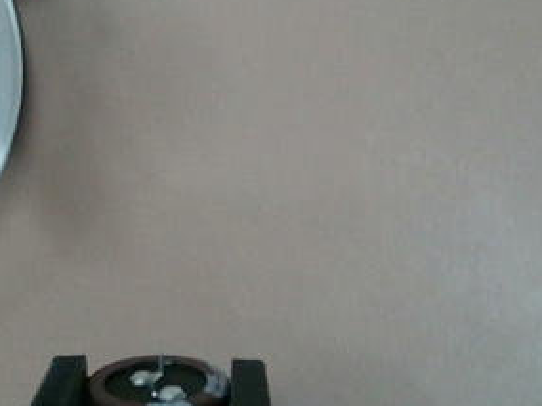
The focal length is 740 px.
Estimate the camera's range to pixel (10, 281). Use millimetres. 276 millimetres
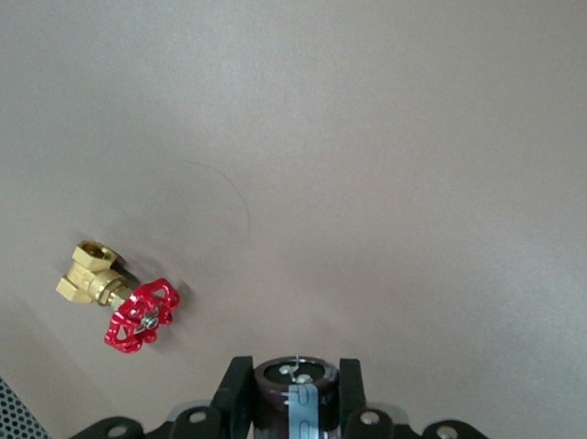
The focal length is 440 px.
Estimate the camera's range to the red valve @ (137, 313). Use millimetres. 265 millimetres
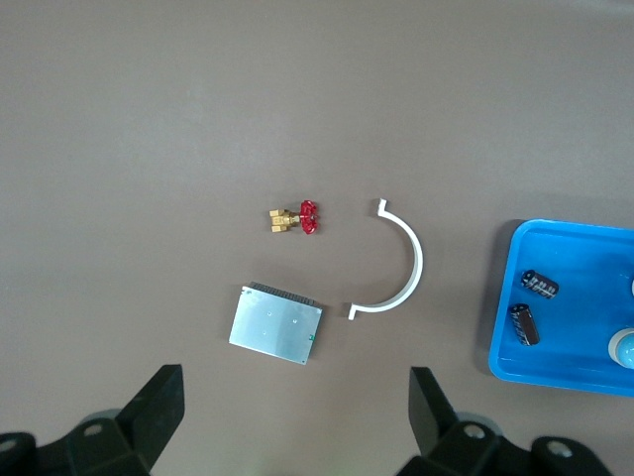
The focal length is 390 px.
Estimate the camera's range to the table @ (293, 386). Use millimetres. 663 millimetres
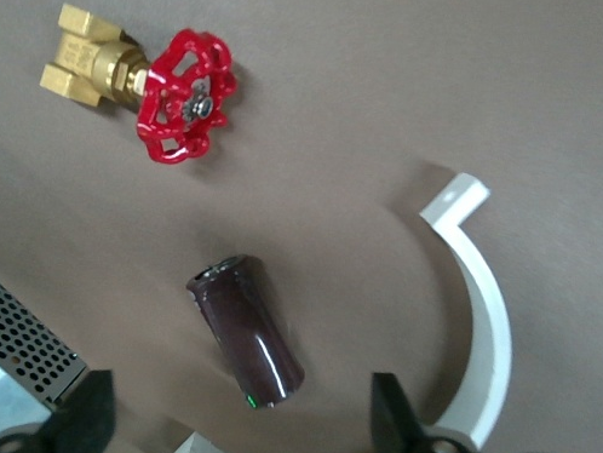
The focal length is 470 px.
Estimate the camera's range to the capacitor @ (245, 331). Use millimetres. 199 millimetres
